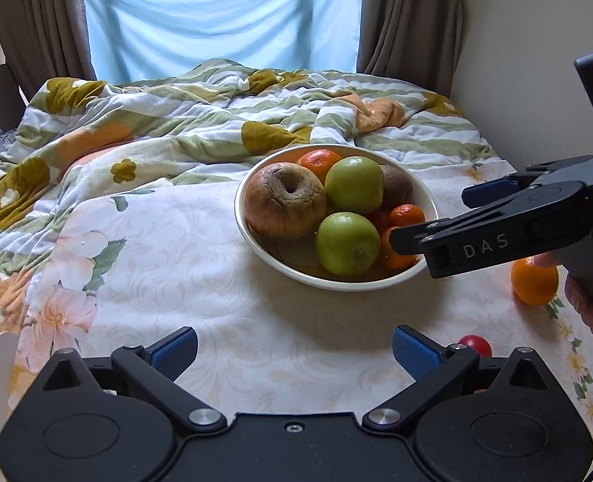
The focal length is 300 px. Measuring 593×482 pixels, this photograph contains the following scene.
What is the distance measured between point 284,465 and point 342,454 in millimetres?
12

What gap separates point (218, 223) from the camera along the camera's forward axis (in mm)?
297

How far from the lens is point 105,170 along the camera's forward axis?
595 millimetres

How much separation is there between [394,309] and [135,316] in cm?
21.6

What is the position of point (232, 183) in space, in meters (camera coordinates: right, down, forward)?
(-0.074, -0.067, 0.346)

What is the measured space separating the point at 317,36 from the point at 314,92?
0.58 metres

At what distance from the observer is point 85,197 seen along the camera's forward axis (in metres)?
0.56

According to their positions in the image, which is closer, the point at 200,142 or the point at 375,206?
the point at 375,206

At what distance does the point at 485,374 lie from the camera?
0.08 metres

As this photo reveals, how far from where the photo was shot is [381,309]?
9.37 inches

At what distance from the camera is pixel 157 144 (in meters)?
0.64

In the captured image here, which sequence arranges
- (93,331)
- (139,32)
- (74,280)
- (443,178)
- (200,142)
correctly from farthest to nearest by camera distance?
1. (139,32)
2. (200,142)
3. (443,178)
4. (74,280)
5. (93,331)

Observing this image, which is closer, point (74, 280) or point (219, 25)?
point (74, 280)

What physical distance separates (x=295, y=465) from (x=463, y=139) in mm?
942

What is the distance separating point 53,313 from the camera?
218 millimetres

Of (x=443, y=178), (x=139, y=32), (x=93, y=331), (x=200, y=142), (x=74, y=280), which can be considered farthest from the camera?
(x=139, y=32)

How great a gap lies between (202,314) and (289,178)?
0.13m

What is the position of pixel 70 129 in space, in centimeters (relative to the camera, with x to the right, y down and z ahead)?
(-68.4, -35.3, 69.3)

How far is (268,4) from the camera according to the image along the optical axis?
105.0 cm

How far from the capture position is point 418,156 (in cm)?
72.4

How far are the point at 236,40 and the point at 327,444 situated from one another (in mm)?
1499

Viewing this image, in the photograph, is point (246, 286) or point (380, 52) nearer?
point (246, 286)

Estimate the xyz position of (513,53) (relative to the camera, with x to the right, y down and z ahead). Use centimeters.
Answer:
(74.3, -66.2, 69.5)
